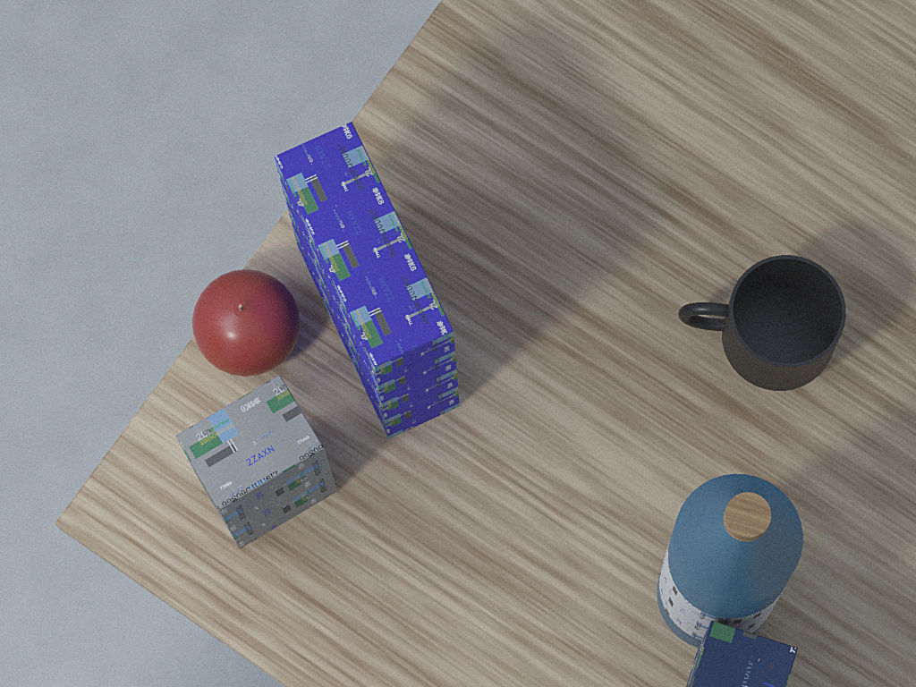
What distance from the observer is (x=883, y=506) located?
6.936ft

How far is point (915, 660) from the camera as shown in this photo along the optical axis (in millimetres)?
2084

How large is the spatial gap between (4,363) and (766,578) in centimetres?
129.0

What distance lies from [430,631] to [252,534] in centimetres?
15.4

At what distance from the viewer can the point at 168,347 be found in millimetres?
2932

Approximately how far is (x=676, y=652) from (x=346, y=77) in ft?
3.595

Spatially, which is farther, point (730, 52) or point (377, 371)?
point (730, 52)

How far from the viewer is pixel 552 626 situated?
2.095 metres

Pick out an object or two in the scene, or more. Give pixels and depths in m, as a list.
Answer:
- mug (776, 322): 2.149 m
- bottle (728, 556): 1.832 m

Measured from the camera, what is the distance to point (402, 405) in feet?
6.735

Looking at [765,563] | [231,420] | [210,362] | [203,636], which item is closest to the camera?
[765,563]

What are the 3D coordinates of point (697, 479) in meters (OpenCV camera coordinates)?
(0.185, 0.105, 2.122)

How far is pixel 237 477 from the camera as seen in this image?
1.970m

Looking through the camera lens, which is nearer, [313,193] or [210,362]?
[313,193]

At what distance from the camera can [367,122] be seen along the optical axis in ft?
7.221

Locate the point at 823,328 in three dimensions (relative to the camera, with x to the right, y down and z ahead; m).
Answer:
(0.285, -0.012, 2.147)

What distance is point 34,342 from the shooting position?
2.937 m

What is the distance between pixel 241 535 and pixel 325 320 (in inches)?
7.60
